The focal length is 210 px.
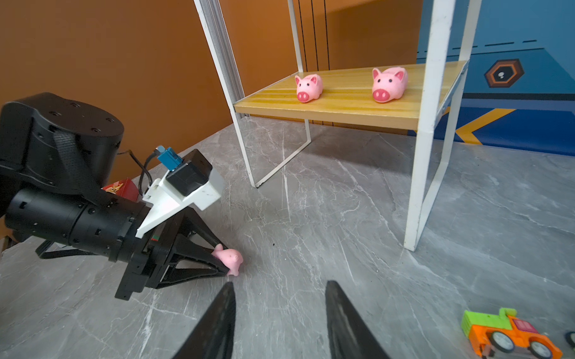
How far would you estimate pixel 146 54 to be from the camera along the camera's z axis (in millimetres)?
592

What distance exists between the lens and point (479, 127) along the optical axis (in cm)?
43.1

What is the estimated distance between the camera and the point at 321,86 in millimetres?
284

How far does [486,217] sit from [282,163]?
0.348 metres

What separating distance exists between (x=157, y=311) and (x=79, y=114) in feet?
0.762

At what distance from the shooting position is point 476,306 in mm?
218

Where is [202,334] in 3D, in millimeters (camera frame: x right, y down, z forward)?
(-26, 45, 66)

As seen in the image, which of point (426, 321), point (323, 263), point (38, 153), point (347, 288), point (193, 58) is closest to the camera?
point (38, 153)

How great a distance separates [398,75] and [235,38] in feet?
2.247

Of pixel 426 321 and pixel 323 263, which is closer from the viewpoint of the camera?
pixel 426 321

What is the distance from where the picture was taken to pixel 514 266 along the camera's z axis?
239 millimetres

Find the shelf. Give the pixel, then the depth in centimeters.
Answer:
(345, 114), 22.7 centimeters

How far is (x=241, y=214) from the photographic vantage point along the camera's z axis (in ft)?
1.262

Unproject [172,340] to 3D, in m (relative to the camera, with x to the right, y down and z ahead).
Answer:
(-0.131, 0.170, 0.243)

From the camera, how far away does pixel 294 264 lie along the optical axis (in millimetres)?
288

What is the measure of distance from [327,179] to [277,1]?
47.9cm

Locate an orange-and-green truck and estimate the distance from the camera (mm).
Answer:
(509, 337), 174 mm

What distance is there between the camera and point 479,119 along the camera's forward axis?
16.68 inches

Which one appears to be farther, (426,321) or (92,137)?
(426,321)
